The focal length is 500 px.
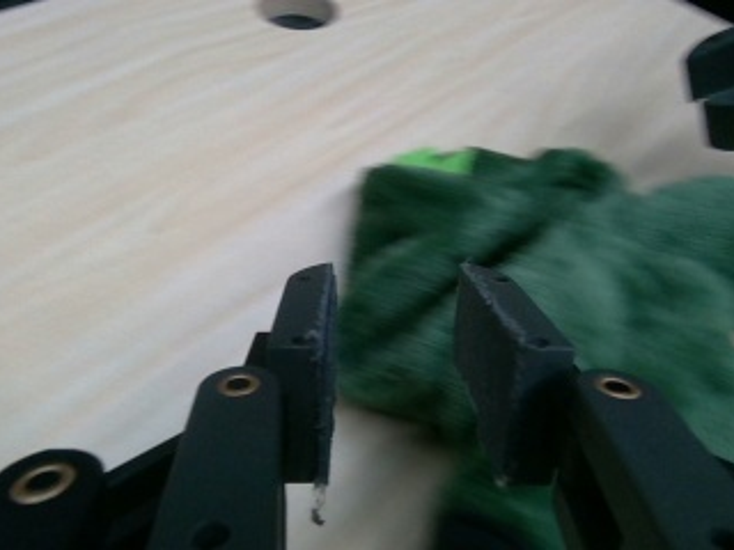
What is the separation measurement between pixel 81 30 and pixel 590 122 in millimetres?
284

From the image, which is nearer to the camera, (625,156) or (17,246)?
(17,246)

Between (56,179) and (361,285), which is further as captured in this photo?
(56,179)

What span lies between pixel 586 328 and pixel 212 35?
0.253 meters

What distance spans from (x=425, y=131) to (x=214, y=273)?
131 millimetres

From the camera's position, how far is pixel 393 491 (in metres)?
0.155

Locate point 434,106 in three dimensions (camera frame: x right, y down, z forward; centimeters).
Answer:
(3.6, -9.0, 26.7)

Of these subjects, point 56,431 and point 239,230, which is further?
point 239,230

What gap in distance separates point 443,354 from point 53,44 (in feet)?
0.850

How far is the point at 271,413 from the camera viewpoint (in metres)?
0.064

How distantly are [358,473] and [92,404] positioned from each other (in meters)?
0.088

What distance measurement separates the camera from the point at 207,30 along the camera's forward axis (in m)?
0.280

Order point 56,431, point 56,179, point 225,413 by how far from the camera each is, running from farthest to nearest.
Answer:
point 56,179 > point 56,431 > point 225,413

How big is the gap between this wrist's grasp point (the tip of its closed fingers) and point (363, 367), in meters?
0.054

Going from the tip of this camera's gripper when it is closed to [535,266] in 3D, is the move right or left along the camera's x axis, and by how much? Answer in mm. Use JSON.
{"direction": "right", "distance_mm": 43}

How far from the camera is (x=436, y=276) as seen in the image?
16.2 cm

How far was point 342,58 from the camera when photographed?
0.922 ft

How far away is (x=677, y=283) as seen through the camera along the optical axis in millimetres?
143

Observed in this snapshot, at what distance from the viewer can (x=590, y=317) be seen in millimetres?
138

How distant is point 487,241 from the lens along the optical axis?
0.165 meters

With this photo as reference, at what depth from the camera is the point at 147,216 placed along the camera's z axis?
20.1cm

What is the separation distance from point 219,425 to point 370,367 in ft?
0.333

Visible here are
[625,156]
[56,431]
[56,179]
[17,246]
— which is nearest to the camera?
[56,431]

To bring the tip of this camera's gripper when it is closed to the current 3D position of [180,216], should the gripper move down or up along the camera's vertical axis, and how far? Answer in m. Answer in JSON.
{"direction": "up", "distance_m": 0.032}

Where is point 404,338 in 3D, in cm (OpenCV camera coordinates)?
(1.2, 2.0, 15.8)

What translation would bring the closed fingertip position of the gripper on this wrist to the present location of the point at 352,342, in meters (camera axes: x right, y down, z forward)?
(-0.011, 0.015, 0.052)

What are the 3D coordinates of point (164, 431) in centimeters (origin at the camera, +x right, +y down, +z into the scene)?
(-6.4, 5.0, 15.6)
